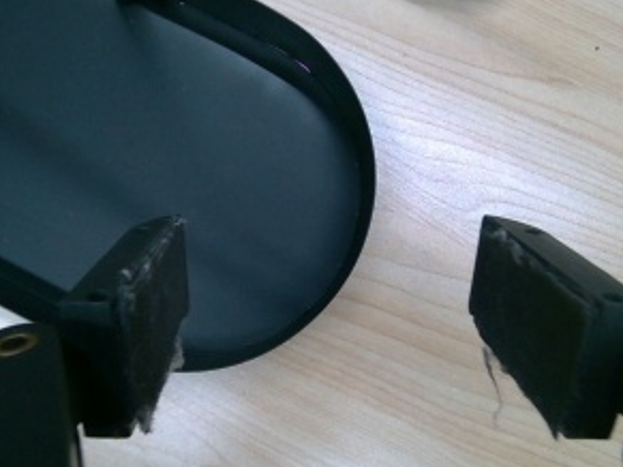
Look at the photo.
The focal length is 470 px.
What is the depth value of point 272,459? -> 20.2 centimeters
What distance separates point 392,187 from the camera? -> 21.8 centimeters
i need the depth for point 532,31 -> 23.0 centimeters
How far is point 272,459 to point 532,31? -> 23.5 centimeters
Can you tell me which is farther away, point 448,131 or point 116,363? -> point 448,131
